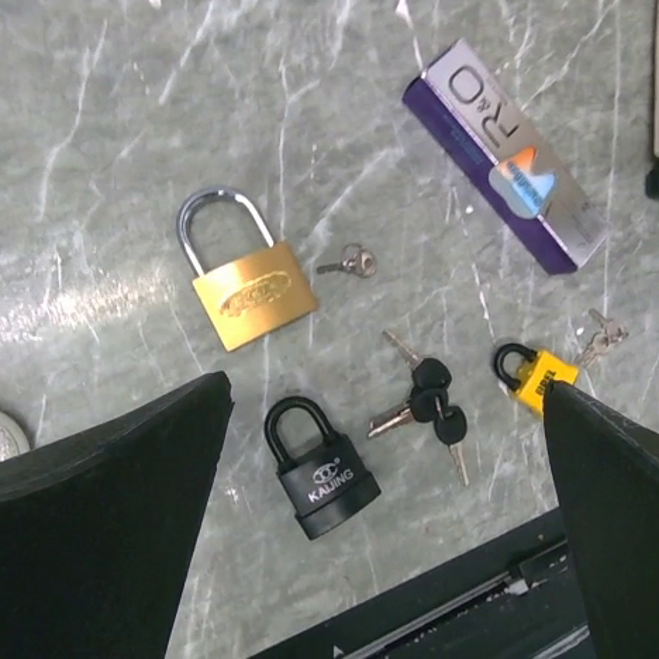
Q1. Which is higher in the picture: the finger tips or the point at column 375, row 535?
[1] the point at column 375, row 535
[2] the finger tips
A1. 2

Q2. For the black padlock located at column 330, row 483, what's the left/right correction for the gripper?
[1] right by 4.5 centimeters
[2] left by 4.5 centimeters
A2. 2

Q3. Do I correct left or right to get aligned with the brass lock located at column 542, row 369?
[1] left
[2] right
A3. 2

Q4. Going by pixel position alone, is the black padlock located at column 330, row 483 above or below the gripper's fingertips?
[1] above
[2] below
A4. 2

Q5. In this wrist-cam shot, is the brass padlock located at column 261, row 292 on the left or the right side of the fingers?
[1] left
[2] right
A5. 1

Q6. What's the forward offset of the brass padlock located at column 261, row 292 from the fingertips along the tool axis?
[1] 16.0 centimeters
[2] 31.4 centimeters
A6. 1

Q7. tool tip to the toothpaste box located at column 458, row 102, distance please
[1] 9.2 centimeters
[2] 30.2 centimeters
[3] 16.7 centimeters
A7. 2

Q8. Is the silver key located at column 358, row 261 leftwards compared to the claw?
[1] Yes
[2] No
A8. 1

